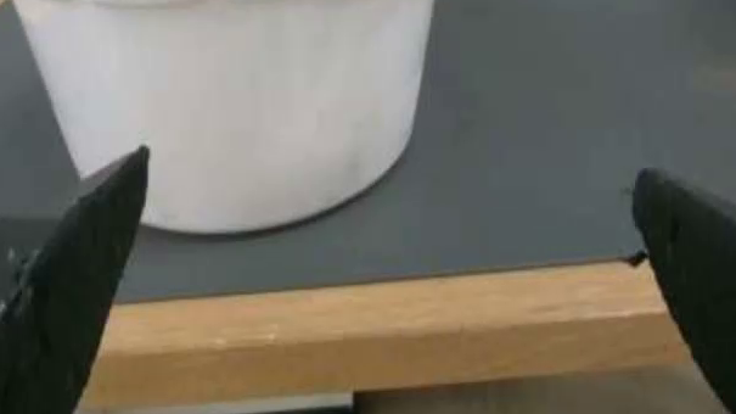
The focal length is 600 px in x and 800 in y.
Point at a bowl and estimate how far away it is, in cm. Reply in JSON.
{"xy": [235, 44], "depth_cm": 22.0}
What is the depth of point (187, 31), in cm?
21.5
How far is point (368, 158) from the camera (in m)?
0.277
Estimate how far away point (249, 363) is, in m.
0.232
